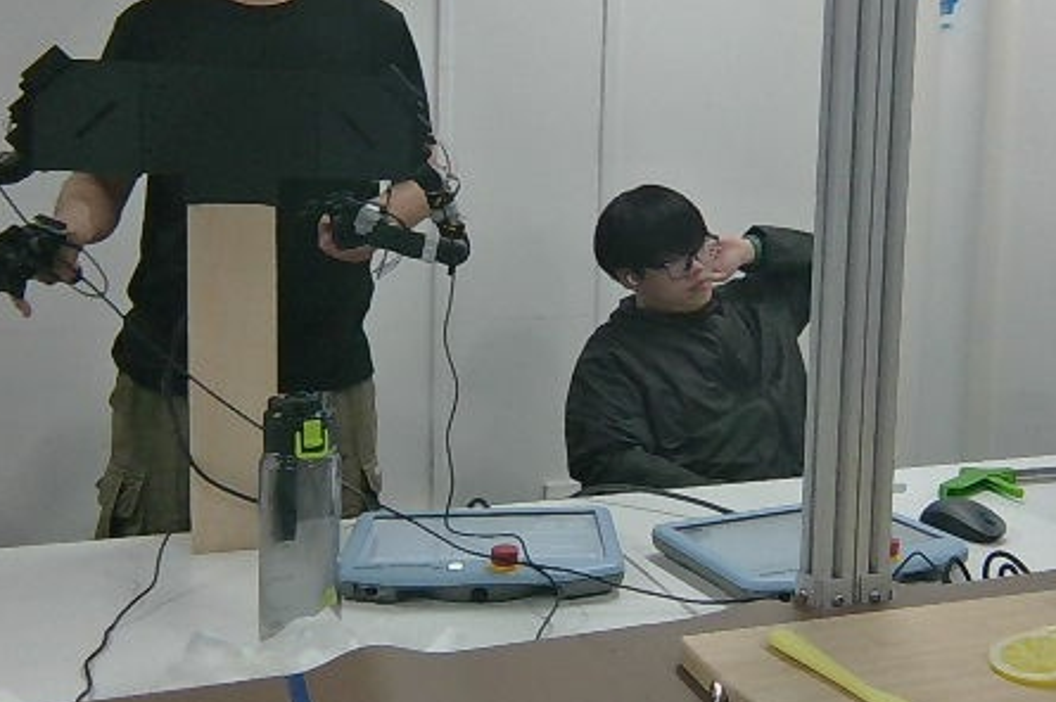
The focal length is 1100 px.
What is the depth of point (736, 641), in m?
0.71
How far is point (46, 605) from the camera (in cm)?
109.0
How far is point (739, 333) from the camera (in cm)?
213.6
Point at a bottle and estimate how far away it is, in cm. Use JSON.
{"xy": [300, 468], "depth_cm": 92.6}
